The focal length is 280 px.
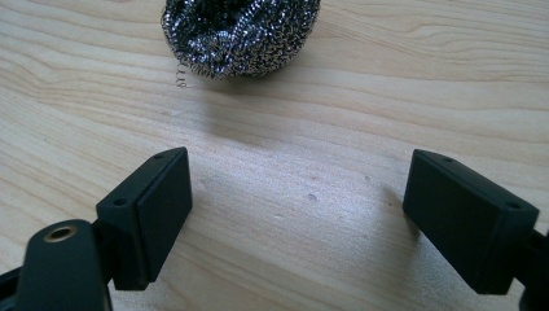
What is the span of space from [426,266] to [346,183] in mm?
39

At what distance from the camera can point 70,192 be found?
0.106 meters

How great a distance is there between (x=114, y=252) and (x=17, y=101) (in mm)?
111

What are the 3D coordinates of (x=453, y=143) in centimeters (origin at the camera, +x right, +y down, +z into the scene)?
(7.5, -0.5, 11.7)

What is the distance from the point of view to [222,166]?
11.1cm

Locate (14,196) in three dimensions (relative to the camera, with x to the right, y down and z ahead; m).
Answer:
(-0.098, 0.016, 0.105)

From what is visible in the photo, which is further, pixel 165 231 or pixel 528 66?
pixel 528 66

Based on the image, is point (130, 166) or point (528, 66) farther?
point (528, 66)

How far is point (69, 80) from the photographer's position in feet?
0.427

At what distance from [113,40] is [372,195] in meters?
0.144

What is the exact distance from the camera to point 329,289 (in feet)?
0.301

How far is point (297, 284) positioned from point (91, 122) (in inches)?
4.21

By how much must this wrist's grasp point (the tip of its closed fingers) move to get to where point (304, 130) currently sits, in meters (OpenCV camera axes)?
(0.004, -0.017, 0.007)

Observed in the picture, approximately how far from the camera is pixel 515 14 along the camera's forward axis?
153 mm

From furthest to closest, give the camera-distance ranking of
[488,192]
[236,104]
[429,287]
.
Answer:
[236,104] > [429,287] > [488,192]

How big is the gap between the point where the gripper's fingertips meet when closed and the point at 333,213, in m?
0.022

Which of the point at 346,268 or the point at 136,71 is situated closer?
the point at 346,268

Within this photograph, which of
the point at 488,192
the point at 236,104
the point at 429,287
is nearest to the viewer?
the point at 488,192

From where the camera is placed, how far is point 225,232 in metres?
0.100

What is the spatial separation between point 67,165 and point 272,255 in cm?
8.8

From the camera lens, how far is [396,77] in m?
0.133

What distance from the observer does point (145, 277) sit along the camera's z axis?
0.215 feet

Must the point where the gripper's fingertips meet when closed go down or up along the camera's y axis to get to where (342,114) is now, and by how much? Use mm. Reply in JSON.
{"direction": "up", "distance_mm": 24}

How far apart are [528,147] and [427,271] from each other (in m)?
0.073

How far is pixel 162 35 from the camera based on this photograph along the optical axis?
0.144 meters

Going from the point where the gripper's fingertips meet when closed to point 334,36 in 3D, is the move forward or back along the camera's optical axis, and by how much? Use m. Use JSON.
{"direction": "forward", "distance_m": 0.032}

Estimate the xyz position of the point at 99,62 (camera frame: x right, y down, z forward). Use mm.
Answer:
(-85, -45, 135)
